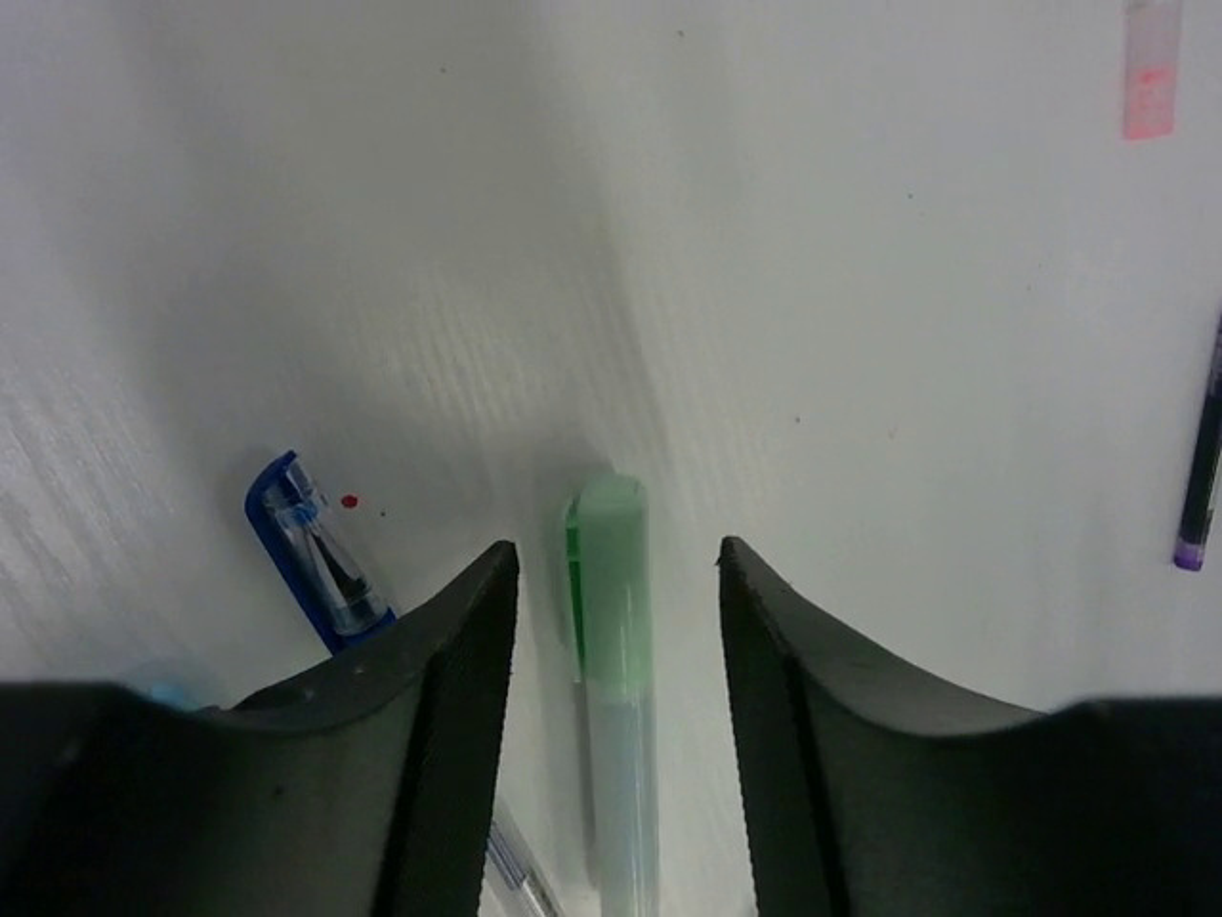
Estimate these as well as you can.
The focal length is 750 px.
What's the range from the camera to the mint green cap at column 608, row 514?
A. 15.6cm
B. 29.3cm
A
